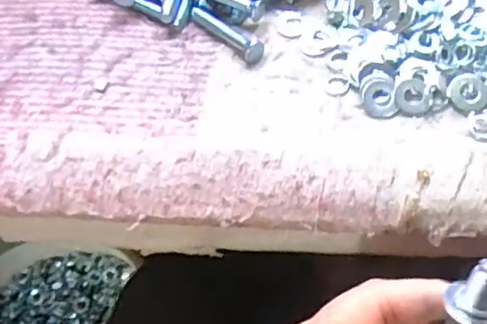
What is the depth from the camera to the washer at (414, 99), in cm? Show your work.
Opposite edges: (412, 78), (412, 115)
True size across the line of sight ≈ 2.0 cm
Apparent size = 115 − 78 = 37 px
Focal length ≈ 550 px
Distance = focal length × true size ÷ apparent size = 550 × 2.0 ÷ 37 = 29.7 cm
